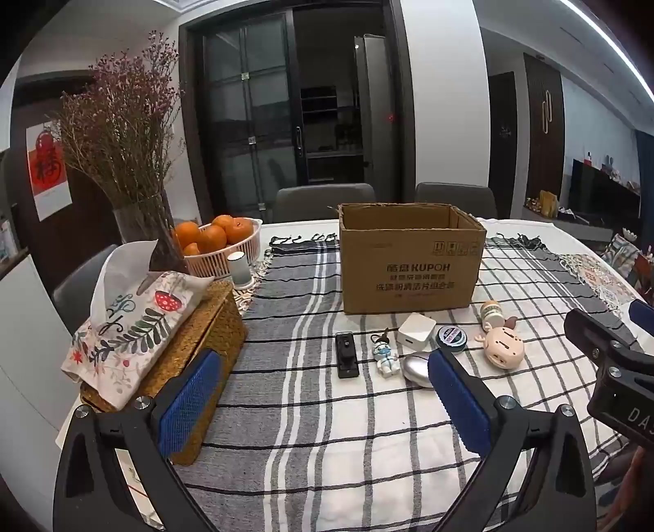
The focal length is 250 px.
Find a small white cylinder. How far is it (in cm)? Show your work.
Position in the image: (237, 263)
Endpoints: (234, 252), (245, 289)
Apparent span = sqrt((245 - 234)^2 + (289 - 252)^2) = 39 px
Actual span ≈ 8.1 cm
Distance from the camera = focal length * actual span / apparent span = 250 * 8.1 / 39 = 51.9 cm
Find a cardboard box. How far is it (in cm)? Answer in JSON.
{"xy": [407, 257], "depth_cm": 34.8}
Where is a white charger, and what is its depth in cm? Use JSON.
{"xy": [416, 329], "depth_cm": 34.4}
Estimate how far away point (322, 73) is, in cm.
204.4
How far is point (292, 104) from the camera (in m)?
1.350
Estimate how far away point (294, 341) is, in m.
0.377
